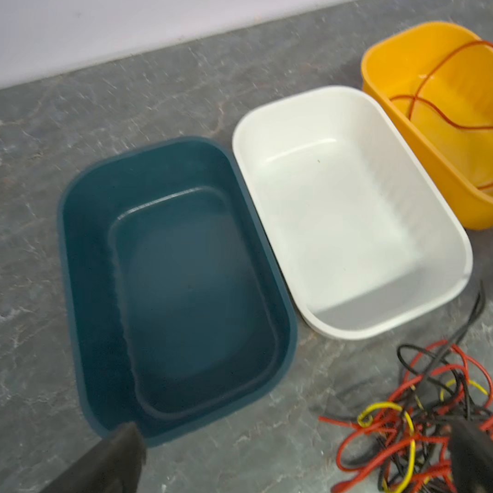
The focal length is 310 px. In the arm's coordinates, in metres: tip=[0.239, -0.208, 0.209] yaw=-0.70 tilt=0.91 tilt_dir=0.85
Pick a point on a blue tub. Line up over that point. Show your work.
Blue tub: at (184, 318)
Where the gripper would land: (279, 432)
Offset right in the picture: about -0.094 m
Offset up in the picture: about 0.095 m
Picture right, in the arm's axes = (cos(yaw), sin(yaw)) = (cos(-0.70), sin(-0.70)) = (0.765, -0.644)
Picture up, in the arm's axes = (-sin(yaw), cos(yaw)) = (0.644, 0.765)
Move = offset right * picture right + offset up * picture up = -0.094 * (0.765, -0.644) + 0.095 * (0.644, 0.765) = (-0.011, 0.133) m
Target = tip + move = (0.239, -0.208) + (-0.011, 0.133) = (0.228, -0.075) m
Distance to move = sqrt((-0.011)^2 + 0.133^2) = 0.133 m
Lined up already (within 0.02 m)? 0.133 >= 0.02, so no
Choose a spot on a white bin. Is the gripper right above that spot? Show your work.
White bin: at (364, 232)
Where the gripper would land: (279, 432)
Offset right in the picture: about 0.094 m
Offset up in the picture: about 0.185 m
Picture right, in the arm's axes = (cos(yaw), sin(yaw)) = (cos(-0.70), sin(-0.70)) = (0.765, -0.644)
Picture up, in the arm's axes = (-sin(yaw), cos(yaw)) = (0.644, 0.765)
Move = offset right * picture right + offset up * picture up = 0.094 * (0.765, -0.644) + 0.185 * (0.644, 0.765) = (0.191, 0.081) m
Target = tip + move = (0.239, -0.208) + (0.191, 0.081) = (0.430, -0.127) m
Distance to move = sqrt(0.191^2 + 0.081^2) = 0.207 m
Lined up (within 0.02 m)? 0.207 >= 0.02, so no
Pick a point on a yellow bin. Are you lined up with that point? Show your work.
Yellow bin: at (490, 180)
Where the gripper would land: (279, 432)
Offset right in the picture: about 0.254 m
Offset up in the picture: about 0.252 m
Picture right, in the arm's axes = (cos(yaw), sin(yaw)) = (cos(-0.70), sin(-0.70)) = (0.765, -0.644)
Picture up, in the arm's axes = (-sin(yaw), cos(yaw)) = (0.644, 0.765)
Move = offset right * picture right + offset up * picture up = 0.254 * (0.765, -0.644) + 0.252 * (0.644, 0.765) = (0.357, 0.029) m
Target = tip + move = (0.239, -0.208) + (0.357, 0.029) = (0.596, -0.179) m
Distance to move = sqrt(0.357^2 + 0.029^2) = 0.358 m
Lined up (within 0.02 m)? 0.358 >= 0.02, so no
